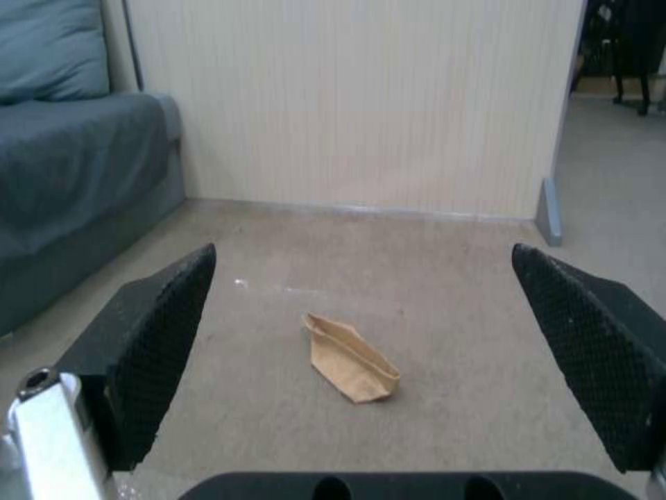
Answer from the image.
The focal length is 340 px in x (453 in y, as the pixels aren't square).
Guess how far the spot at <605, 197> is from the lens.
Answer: The spot at <605, 197> sits about 117.5 centimeters away.
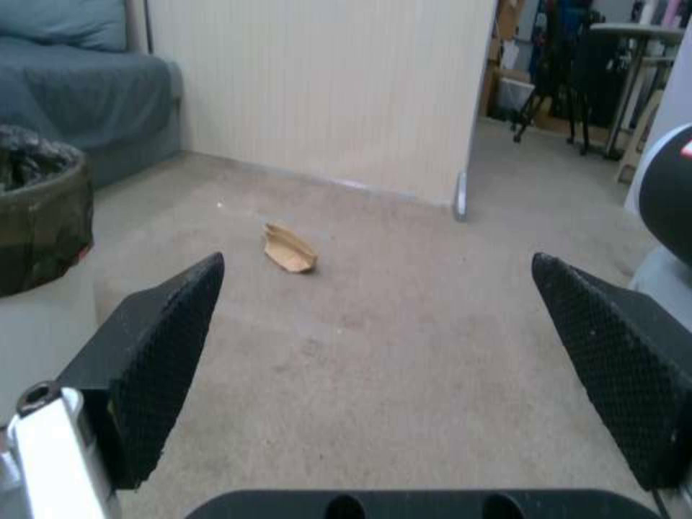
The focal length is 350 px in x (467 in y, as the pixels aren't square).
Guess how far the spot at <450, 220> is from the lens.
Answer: The spot at <450, 220> sits about 125.5 centimeters away.
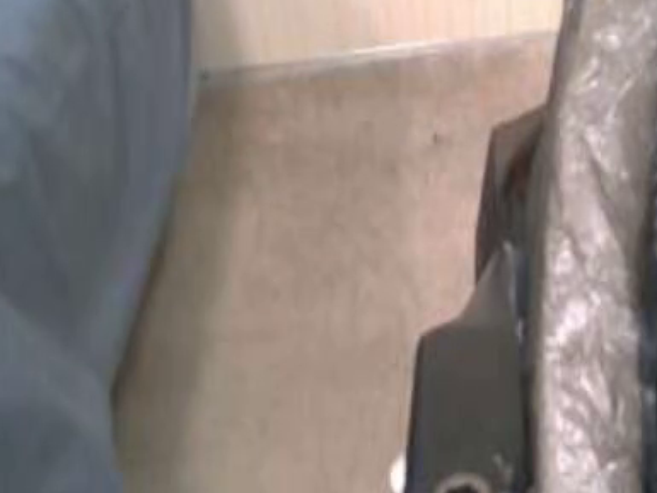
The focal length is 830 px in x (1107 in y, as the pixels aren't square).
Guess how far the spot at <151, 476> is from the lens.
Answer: The spot at <151, 476> sits about 71.9 centimeters away.
